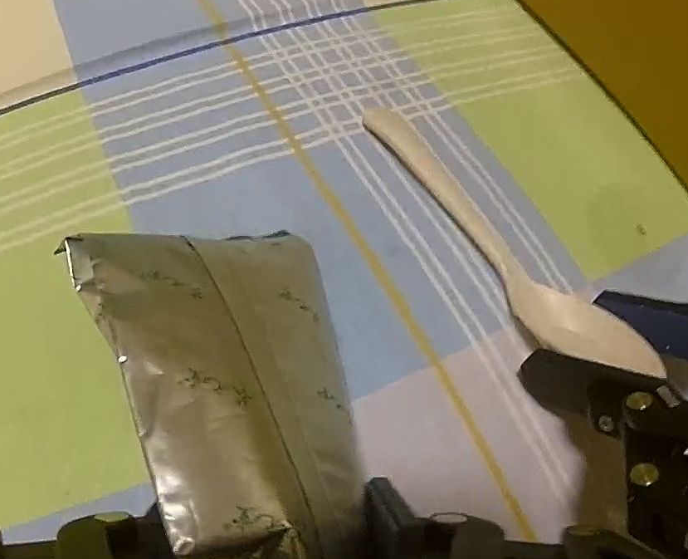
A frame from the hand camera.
Of the spot at (231, 20) and the spot at (231, 370), the one sitting further away is the spot at (231, 20).
Comparing the spot at (18, 458) and the spot at (128, 57), the more distant object is the spot at (128, 57).
The estimated distance from the spot at (197, 173) to the spot at (128, 57) is 0.076 m.
Measured from the camera, the spot at (627, 345) is 0.186 m away.
From the look of it, the spot at (197, 173) is 0.222 m from the camera.
The depth at the spot at (133, 18) is 0.263 m.
